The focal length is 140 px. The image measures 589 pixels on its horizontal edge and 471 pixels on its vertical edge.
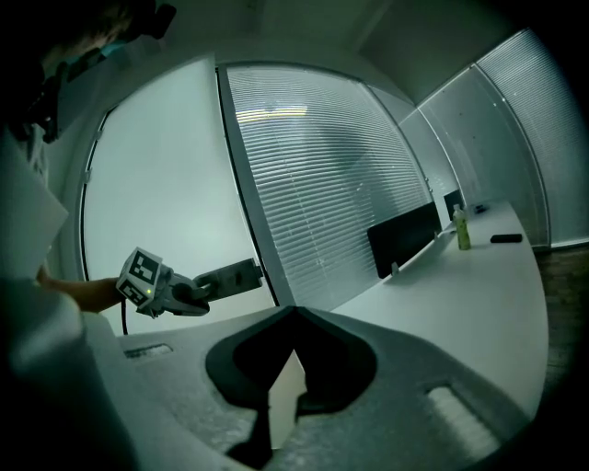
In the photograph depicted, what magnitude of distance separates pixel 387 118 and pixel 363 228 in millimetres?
1121

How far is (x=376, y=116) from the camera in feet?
2.643

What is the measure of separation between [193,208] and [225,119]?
41.7cm

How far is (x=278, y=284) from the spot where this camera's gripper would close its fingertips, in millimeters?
364

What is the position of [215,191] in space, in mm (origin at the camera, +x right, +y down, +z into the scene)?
(-296, -157, 456)

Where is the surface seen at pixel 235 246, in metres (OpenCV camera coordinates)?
(-0.213, 0.040, 0.457)

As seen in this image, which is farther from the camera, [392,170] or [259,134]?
[392,170]

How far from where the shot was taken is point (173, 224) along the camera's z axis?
39.9 centimetres

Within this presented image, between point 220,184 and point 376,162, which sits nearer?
point 220,184

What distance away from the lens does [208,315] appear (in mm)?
400

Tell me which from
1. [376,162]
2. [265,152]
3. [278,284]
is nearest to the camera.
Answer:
[278,284]

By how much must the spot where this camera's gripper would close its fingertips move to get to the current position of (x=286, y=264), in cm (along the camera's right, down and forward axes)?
(-2.8, 5.2, 37.6)

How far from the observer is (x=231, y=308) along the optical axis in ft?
1.396

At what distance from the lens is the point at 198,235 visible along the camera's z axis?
42.3 cm

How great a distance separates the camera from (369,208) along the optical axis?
0.625 m

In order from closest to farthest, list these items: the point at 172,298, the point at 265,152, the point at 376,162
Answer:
the point at 172,298 → the point at 265,152 → the point at 376,162

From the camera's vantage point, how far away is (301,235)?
516 mm

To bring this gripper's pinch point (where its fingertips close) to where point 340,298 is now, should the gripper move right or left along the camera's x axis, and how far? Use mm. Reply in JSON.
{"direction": "right", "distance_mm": 186}

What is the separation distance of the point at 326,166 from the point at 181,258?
690 mm

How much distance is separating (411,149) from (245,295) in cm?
149.7

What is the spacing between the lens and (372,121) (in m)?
0.767

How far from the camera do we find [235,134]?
468mm

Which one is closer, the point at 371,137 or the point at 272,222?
the point at 272,222

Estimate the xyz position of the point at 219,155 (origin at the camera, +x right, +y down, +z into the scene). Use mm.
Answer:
(-309, -316, 471)

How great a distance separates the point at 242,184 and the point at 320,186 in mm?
314

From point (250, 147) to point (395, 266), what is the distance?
2.676 ft

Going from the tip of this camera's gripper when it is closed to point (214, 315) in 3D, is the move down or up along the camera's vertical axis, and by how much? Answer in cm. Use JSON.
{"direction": "down", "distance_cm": 23.0}
